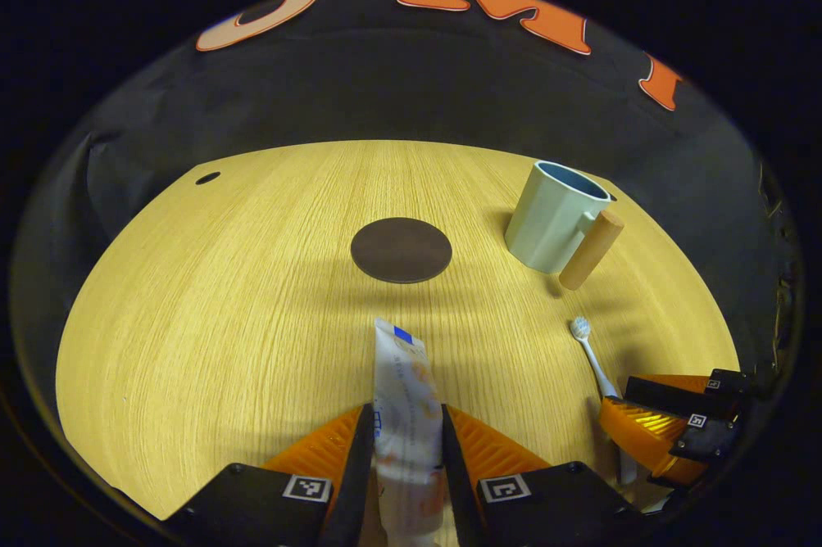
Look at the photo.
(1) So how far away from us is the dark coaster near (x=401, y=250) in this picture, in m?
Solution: Around 0.214 meters.
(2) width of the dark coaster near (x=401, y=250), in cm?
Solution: Around 8.6 centimeters.
